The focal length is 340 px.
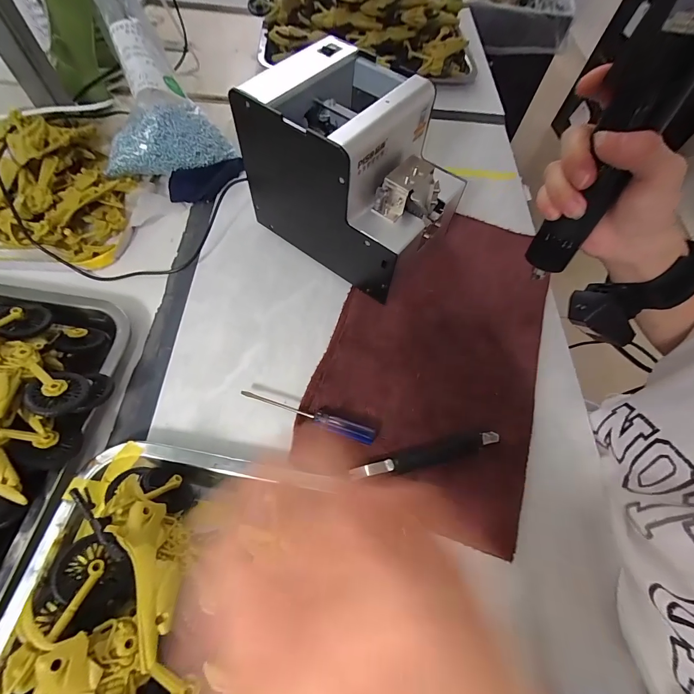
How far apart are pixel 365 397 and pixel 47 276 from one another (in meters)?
0.347

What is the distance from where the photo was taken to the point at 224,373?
0.316m

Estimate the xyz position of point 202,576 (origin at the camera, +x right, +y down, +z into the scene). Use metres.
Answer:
(-0.086, 0.137, 0.202)

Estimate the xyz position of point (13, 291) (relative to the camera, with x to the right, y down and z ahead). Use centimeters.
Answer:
(-31.4, -5.2, 31.9)

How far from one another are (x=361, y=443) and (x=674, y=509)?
203 mm

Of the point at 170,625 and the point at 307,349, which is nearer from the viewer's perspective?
the point at 170,625

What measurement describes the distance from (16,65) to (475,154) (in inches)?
22.33

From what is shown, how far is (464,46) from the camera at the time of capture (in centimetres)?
53.9

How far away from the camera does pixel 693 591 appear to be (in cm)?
18.8

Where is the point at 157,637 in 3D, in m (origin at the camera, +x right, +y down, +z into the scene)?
(-0.095, 0.145, 0.170)

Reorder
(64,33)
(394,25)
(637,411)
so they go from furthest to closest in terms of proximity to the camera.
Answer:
1. (394,25)
2. (64,33)
3. (637,411)

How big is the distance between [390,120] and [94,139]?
0.378 m

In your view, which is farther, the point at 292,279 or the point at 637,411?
the point at 292,279

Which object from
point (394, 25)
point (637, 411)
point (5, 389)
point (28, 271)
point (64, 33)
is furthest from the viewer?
point (394, 25)

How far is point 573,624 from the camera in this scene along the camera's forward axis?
0.254m

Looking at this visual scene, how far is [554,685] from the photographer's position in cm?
22.7

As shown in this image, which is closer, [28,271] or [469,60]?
[28,271]

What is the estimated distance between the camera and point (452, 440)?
0.297 meters

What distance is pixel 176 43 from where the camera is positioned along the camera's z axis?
1.854 feet

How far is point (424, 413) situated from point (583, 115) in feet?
7.222

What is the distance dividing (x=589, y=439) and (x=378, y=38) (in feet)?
2.001

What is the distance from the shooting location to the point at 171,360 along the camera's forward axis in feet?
1.037

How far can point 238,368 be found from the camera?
319 mm
